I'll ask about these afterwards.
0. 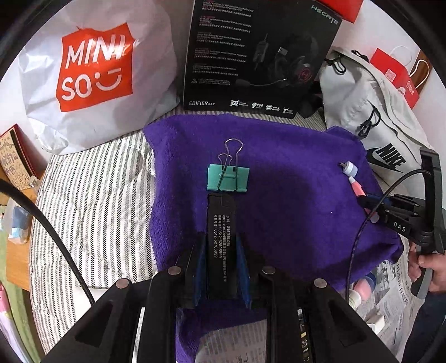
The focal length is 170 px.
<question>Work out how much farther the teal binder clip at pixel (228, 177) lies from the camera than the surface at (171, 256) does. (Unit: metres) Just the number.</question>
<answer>0.062</answer>
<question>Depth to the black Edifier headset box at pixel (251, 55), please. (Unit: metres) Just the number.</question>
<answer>0.175</answer>
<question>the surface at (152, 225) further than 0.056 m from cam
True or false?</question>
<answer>True</answer>
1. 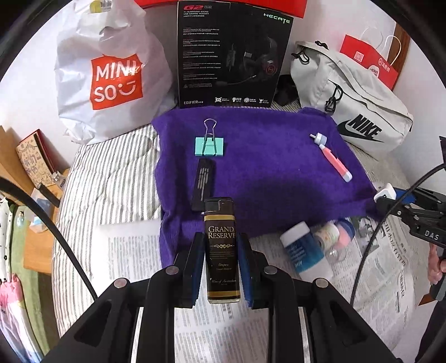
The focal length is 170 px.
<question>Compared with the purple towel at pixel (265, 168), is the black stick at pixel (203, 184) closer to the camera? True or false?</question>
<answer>True</answer>
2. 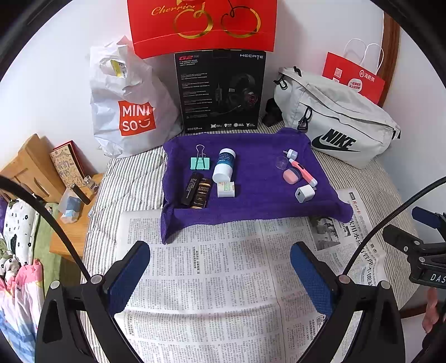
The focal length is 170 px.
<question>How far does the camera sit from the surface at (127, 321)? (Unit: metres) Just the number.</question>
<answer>0.191</answer>
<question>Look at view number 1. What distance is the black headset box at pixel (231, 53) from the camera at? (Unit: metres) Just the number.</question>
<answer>0.235</answer>
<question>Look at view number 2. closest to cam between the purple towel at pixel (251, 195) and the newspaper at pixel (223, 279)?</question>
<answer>newspaper</answer>
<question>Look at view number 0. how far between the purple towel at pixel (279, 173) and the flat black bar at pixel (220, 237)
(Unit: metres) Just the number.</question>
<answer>0.130</answer>
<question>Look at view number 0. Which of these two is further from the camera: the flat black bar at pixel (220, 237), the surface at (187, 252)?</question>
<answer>flat black bar at pixel (220, 237)</answer>
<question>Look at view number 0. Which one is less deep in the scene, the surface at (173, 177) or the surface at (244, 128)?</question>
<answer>surface at (173, 177)</answer>
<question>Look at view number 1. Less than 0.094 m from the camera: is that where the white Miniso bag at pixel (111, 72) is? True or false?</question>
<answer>False</answer>
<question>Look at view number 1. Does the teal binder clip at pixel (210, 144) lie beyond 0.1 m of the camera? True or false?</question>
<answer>True</answer>
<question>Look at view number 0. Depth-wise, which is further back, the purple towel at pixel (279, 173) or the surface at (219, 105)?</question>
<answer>surface at (219, 105)</answer>
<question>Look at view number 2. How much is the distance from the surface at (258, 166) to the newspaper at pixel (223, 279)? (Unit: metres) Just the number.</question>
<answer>0.251</answer>
